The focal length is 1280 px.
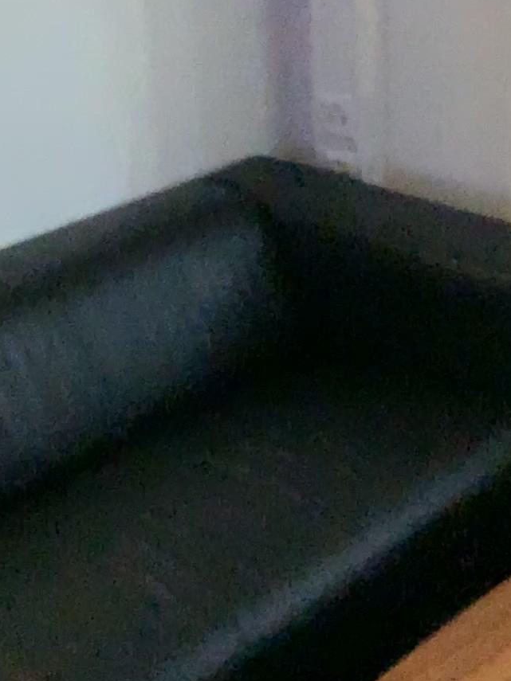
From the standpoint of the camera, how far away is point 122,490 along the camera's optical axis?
200 centimetres

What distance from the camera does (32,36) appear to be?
2200 mm

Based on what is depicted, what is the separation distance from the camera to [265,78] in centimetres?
266

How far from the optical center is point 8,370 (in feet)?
6.67

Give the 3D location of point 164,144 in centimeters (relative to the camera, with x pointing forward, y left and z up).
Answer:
(249, 18, 38)

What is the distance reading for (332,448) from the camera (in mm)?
2044

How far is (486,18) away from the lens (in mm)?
2312

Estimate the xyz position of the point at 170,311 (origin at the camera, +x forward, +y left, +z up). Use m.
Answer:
(2.24, 0.15, 0.05)

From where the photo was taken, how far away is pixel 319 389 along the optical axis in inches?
89.0

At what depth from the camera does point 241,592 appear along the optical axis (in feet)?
5.70

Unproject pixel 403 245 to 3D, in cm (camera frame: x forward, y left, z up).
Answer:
(224, -26, 17)

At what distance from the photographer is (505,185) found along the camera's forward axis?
2.42 m
